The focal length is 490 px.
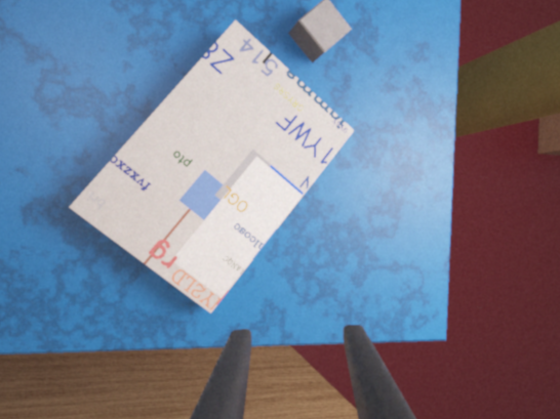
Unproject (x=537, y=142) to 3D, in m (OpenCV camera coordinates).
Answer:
(0.796, -0.206, 1.497)

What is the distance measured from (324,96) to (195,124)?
0.365 feet

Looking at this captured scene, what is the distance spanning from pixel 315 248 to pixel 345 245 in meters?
0.03

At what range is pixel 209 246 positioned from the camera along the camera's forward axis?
1.149ft

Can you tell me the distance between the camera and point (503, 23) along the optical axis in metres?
1.46

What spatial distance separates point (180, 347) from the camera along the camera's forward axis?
1.209ft

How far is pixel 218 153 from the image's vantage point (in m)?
0.35

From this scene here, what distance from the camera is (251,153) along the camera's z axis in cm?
35.8

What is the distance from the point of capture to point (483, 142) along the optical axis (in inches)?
56.94

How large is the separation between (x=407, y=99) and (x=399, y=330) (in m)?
0.20

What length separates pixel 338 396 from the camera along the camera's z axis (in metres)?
0.67

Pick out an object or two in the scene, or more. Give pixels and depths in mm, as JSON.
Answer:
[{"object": "cube", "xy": [319, 30], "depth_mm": 363}, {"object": "book", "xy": [215, 168], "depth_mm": 351}]

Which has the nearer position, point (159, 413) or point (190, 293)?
point (190, 293)

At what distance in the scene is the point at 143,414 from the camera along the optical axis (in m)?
0.59

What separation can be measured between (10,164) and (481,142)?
1.36 meters

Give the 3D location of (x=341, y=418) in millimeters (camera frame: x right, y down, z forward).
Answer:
(74, 253, 594)

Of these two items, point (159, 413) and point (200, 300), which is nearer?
point (200, 300)
